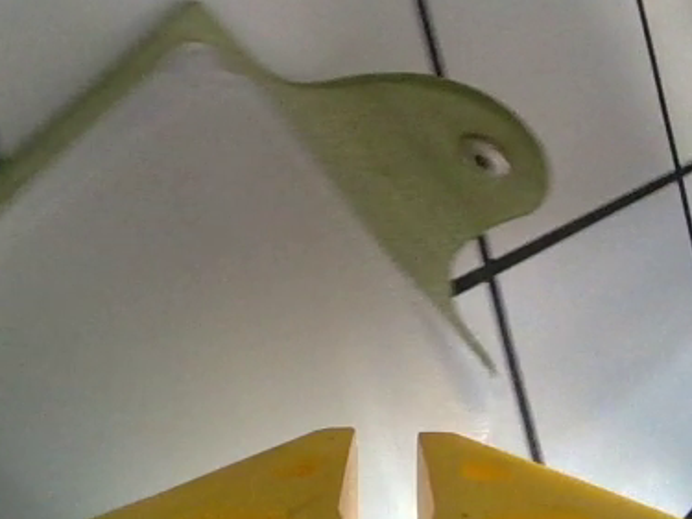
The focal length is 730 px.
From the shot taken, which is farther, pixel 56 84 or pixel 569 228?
pixel 569 228

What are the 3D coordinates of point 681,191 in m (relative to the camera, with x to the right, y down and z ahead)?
(0.110, -0.022, 0.234)

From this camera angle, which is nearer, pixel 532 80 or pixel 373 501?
pixel 373 501

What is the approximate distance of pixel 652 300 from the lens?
21.8cm

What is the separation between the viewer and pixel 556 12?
0.642ft

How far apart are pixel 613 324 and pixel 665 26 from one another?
0.104 metres

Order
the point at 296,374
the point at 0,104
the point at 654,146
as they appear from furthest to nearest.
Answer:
the point at 654,146
the point at 296,374
the point at 0,104

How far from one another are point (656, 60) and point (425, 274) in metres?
0.128

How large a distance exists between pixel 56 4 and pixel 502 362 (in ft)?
0.401

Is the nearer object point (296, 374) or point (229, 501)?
point (229, 501)

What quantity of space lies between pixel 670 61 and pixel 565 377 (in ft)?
0.384

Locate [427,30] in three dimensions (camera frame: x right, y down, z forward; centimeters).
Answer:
(1.9, -5.3, 16.5)

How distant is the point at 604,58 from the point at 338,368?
0.130 metres

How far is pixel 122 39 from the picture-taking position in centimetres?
12.1

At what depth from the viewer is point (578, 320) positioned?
0.641 ft

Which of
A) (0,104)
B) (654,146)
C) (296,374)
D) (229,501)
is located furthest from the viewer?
(654,146)

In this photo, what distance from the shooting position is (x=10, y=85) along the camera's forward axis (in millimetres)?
110

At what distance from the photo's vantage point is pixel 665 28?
233 mm

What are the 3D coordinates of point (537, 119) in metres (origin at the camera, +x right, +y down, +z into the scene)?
(0.051, -0.037, 0.189)

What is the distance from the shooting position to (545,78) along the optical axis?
0.191m

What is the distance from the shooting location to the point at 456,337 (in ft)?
0.541

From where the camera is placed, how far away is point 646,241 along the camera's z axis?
0.219m
